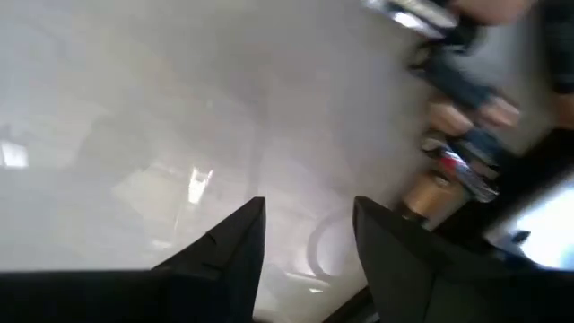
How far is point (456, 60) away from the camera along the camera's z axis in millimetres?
92

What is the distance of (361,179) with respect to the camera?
0.422ft

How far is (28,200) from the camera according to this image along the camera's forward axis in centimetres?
13.7

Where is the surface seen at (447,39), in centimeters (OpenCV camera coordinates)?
(4.9, -3.7, 8.8)

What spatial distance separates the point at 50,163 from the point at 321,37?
4.84 inches

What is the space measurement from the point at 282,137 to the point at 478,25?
0.072 m

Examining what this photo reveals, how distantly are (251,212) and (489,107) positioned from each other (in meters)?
0.087

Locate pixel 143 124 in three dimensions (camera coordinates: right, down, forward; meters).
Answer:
(-0.054, -0.014, 0.112)

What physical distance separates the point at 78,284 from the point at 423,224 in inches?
5.50

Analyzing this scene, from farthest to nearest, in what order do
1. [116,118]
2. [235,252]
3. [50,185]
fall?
[50,185]
[116,118]
[235,252]

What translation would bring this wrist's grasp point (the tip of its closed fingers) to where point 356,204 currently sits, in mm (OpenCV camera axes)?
(16, -2, 1)

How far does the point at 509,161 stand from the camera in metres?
0.116

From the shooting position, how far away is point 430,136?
11.1 cm

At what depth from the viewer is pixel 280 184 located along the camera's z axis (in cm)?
13.0

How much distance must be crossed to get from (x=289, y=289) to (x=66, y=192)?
13.2cm

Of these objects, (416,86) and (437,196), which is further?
(437,196)

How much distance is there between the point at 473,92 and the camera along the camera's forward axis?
0.096m

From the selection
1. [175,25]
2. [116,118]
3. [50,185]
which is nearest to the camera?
[175,25]

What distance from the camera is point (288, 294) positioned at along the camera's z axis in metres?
0.187

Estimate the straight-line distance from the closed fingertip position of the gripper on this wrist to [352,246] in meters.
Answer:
0.060

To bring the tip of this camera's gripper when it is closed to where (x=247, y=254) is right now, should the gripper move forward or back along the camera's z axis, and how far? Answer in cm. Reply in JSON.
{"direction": "back", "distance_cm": 3.8}

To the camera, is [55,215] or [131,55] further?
[55,215]

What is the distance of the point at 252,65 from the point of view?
0.098m

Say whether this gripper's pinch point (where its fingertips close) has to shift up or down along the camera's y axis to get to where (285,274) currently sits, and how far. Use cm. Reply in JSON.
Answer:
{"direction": "down", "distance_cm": 4.8}

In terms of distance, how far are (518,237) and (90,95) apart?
180 millimetres

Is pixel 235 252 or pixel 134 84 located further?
pixel 134 84

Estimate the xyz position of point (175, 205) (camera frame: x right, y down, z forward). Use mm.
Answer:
(-52, 21, 139)
